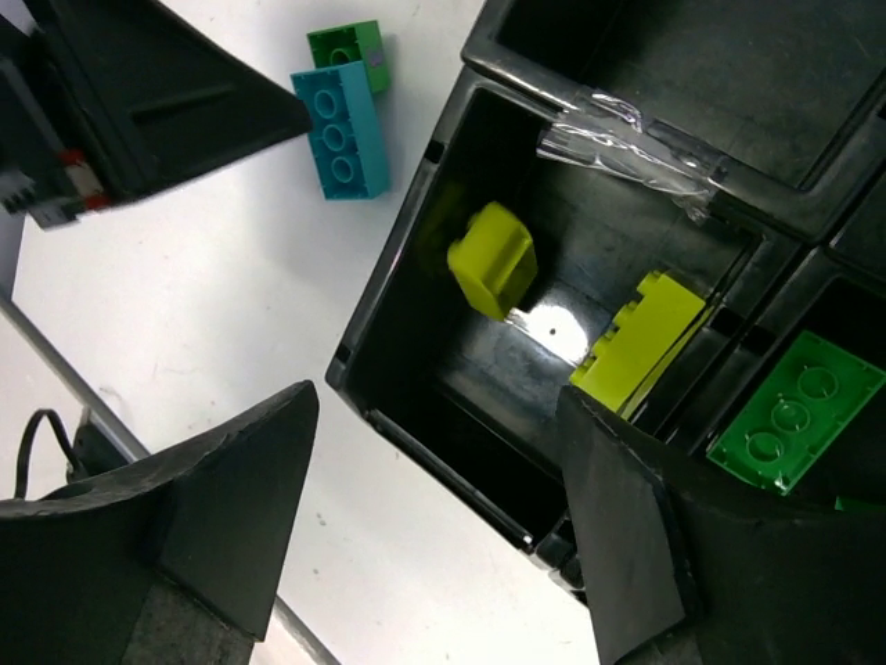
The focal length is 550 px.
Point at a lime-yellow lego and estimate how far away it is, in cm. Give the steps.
Location: (493, 263)
Endpoints: (467, 298), (521, 225)
Apparent size = √((521 - 467)² + (298 - 225)²) = 91 px
Real size ≈ 4.0 cm
Distance = focal length × real size / apparent size = 550 × 4.0 / 91 = 24.2 cm
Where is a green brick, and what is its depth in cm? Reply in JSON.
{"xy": [820, 387], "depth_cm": 20.6}
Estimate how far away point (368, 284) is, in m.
0.216
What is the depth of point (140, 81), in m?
0.165
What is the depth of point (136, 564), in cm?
6.8
